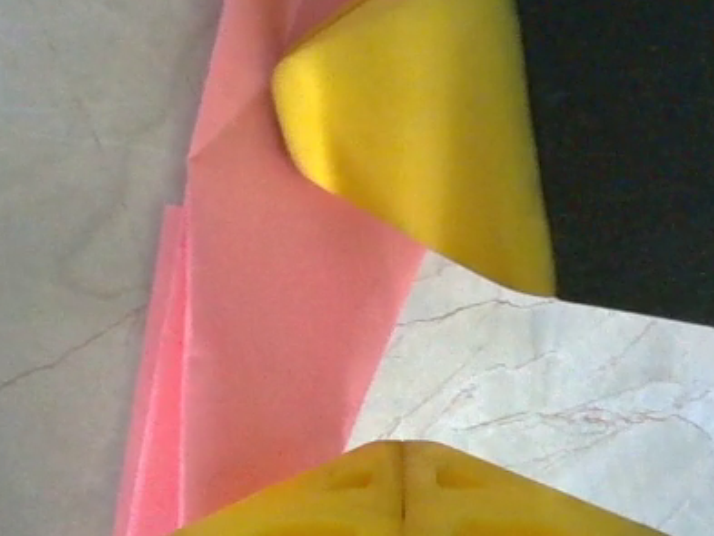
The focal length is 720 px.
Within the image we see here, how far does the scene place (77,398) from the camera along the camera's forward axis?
8.6cm

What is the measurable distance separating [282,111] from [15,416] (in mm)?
46

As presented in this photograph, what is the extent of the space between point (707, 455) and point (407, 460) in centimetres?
16.0

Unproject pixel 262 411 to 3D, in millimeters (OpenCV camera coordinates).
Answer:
(-13, 20, 102)

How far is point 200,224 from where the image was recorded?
0.089 meters

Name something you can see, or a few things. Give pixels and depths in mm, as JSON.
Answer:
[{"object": "paper", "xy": [289, 318], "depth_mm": 101}]

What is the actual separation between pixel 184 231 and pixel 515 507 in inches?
1.94

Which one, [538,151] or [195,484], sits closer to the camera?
[538,151]

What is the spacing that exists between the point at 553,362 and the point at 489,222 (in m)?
0.083

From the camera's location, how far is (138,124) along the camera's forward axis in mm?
82

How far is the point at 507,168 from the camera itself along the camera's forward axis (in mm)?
67

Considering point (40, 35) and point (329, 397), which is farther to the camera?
point (329, 397)

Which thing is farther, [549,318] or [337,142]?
[549,318]

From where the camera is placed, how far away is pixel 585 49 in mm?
59

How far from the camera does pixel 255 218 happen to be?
0.094m

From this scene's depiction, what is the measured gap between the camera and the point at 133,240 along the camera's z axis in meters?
0.085

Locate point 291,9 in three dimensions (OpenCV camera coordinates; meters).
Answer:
(-0.008, -0.033, 0.090)

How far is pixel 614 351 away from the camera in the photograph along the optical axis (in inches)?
6.31
